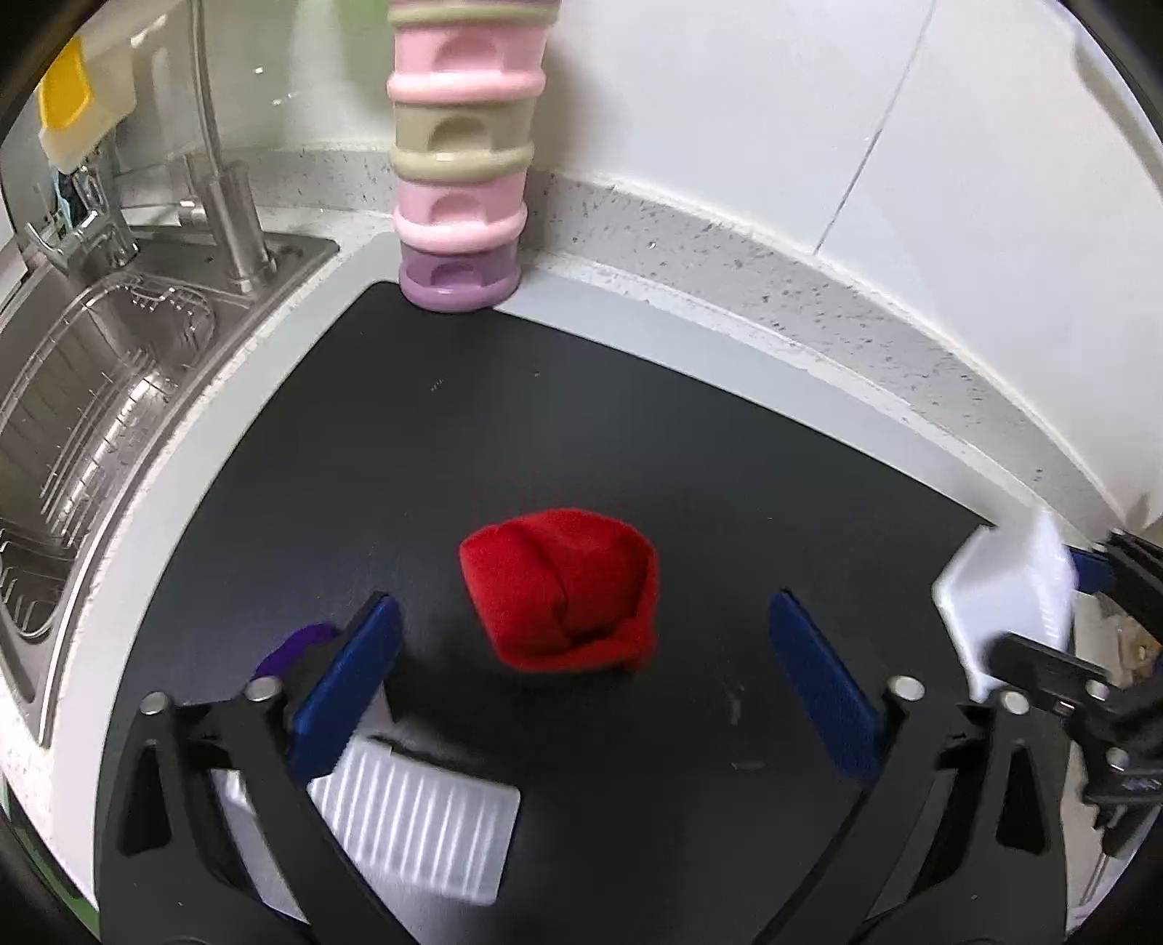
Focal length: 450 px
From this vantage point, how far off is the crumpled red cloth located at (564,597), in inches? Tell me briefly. Roughly 4.5 in from the viewpoint.
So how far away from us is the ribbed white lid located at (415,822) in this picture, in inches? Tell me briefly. 4.3 in or so.
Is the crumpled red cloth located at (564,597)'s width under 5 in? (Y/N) Y
